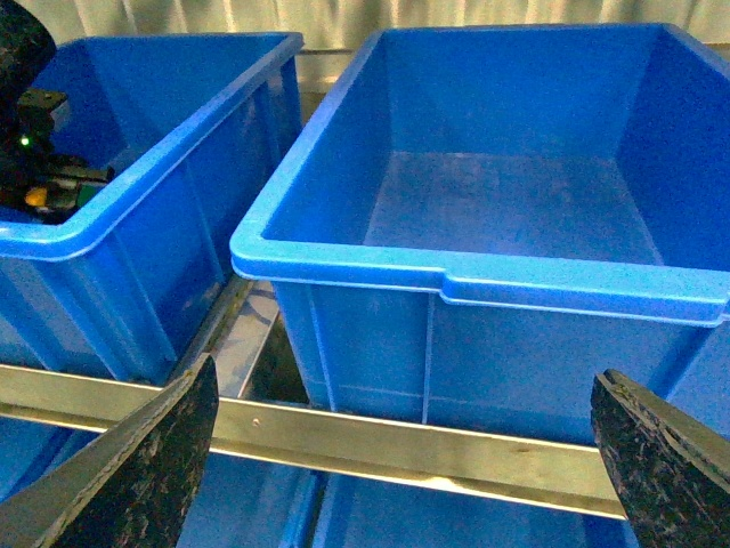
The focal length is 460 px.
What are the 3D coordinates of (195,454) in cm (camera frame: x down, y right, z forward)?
(3.5, -3.4, 9.0)

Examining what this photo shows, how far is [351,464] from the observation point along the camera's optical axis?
0.345 m

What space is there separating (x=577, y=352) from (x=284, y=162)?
0.220 m

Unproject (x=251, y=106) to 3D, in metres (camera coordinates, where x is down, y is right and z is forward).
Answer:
(-0.186, -0.123, 0.491)

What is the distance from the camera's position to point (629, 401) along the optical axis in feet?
0.284

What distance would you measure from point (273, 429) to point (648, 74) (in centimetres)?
58.2

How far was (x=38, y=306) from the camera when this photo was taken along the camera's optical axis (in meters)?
0.320

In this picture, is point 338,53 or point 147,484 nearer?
point 147,484

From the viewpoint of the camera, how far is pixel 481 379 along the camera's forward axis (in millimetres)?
277

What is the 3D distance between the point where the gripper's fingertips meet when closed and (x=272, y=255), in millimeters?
143

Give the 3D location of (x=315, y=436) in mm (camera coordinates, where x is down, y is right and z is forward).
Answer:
(116, -36, 333)

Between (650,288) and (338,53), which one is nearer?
(650,288)

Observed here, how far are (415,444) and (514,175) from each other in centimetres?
43.3

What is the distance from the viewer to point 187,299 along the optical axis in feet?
1.309

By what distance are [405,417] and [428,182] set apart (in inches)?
14.92

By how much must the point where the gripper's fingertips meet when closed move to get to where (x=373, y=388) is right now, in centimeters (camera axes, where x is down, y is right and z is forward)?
(5.3, -0.2, 21.1)

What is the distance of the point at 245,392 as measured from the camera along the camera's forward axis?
36.9 centimetres

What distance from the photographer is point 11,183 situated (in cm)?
35.8

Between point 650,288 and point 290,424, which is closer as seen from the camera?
point 650,288

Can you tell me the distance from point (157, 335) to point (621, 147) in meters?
0.607

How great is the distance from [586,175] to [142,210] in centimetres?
54.8

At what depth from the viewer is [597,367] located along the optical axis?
24.3 cm

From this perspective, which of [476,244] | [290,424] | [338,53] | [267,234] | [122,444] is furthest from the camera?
[338,53]

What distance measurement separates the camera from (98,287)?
0.947 feet

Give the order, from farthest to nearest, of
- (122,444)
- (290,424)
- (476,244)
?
(476,244)
(290,424)
(122,444)

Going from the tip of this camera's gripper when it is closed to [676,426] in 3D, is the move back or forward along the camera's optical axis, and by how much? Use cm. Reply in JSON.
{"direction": "back", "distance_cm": 2.4}

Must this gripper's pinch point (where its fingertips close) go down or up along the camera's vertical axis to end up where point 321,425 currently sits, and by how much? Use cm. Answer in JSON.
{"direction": "down", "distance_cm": 8.2}
